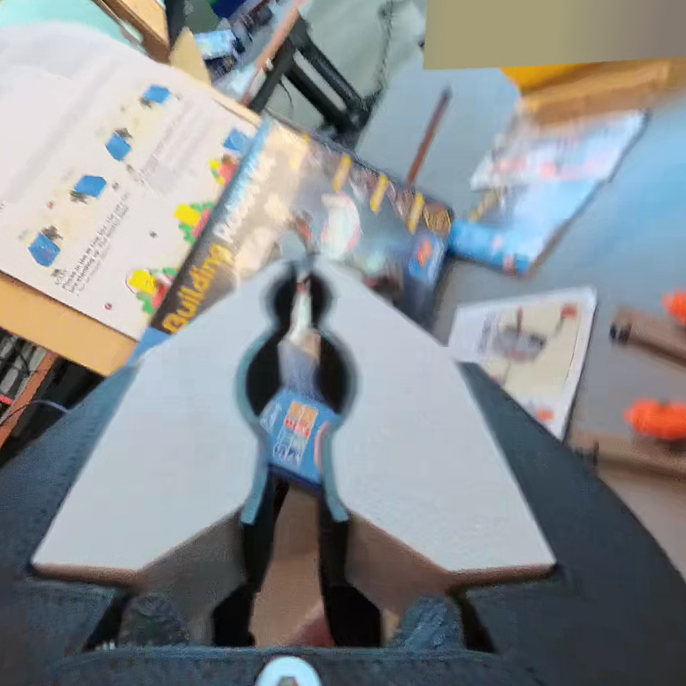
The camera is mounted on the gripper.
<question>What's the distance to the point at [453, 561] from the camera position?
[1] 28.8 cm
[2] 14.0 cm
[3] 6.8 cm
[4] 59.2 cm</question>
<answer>[3]</answer>
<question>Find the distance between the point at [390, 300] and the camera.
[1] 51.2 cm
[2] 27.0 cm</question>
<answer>[1]</answer>
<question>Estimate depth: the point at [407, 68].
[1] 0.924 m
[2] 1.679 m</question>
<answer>[1]</answer>
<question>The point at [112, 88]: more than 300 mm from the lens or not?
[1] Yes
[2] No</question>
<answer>[1]</answer>
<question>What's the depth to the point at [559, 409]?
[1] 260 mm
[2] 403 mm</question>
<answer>[2]</answer>
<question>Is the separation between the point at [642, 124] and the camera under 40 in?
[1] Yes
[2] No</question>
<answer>[1]</answer>
